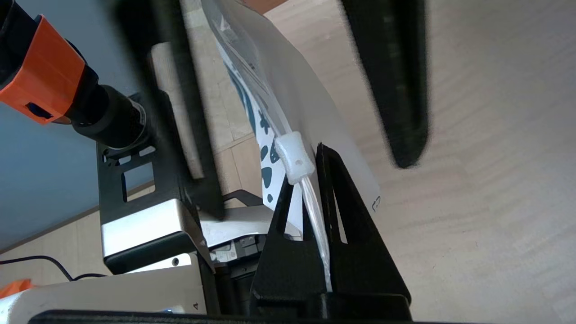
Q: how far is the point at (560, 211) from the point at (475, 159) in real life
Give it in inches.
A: 2.2 inches.
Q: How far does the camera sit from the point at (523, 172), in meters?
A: 0.191 meters.
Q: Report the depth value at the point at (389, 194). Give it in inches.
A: 8.2 inches.
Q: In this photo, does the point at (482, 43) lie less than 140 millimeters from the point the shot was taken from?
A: Nope.
